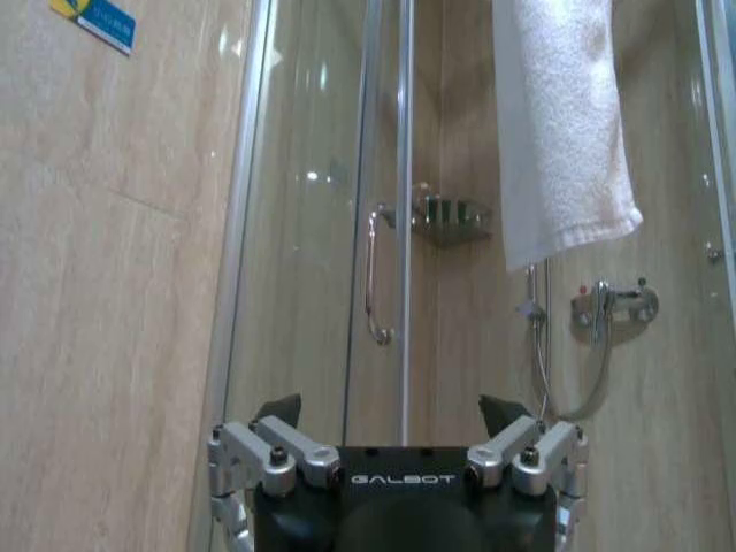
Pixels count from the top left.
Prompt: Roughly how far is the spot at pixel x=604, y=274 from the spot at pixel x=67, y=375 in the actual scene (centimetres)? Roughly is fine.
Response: 131 cm.

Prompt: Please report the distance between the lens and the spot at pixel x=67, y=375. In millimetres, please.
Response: 631 mm.

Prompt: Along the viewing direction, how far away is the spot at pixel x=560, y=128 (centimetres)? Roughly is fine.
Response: 36 cm.

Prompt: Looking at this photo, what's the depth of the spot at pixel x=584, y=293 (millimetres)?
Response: 1132 mm.

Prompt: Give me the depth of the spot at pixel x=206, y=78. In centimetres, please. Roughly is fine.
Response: 86 cm.

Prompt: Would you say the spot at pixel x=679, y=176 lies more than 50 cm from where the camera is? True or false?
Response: True.

